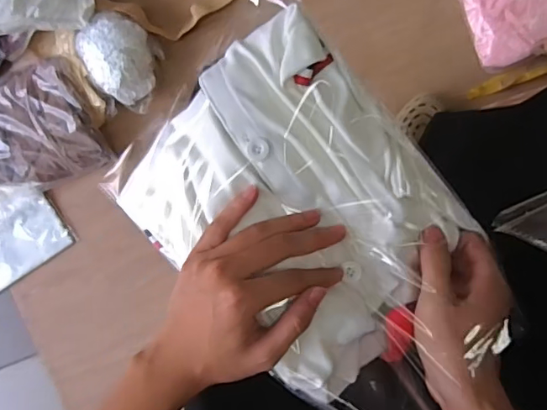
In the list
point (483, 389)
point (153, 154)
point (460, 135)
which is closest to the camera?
point (483, 389)

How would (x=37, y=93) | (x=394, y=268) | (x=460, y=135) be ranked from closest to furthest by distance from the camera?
(x=394, y=268), (x=460, y=135), (x=37, y=93)

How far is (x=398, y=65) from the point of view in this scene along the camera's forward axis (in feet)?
3.29

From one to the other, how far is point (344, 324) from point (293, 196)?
0.10m

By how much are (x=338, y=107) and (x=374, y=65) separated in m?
0.67

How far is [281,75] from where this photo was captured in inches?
15.61

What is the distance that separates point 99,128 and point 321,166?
0.71 metres

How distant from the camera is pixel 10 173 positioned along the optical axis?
1.03 m

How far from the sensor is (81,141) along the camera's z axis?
997mm

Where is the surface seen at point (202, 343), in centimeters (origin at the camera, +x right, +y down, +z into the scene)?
(-4.9, 9.5, 36.0)

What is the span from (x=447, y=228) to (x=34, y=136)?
2.780ft

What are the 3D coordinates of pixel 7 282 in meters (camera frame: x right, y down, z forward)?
(-0.548, 0.161, 1.064)

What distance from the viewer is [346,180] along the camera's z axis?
401 mm

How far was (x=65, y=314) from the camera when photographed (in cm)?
104.5

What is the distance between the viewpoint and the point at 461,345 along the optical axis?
1.186 ft

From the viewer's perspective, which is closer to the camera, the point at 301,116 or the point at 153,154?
the point at 301,116

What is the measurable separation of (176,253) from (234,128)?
11.0cm

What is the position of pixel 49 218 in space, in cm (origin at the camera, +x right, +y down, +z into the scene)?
(-46.1, 2.8, 106.3)

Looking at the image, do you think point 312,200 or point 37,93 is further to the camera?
point 37,93

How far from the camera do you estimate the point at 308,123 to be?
0.39 meters

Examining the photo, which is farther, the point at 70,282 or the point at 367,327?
the point at 70,282

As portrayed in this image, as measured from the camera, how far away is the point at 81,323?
103.8cm

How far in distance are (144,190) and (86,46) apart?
2.055 feet
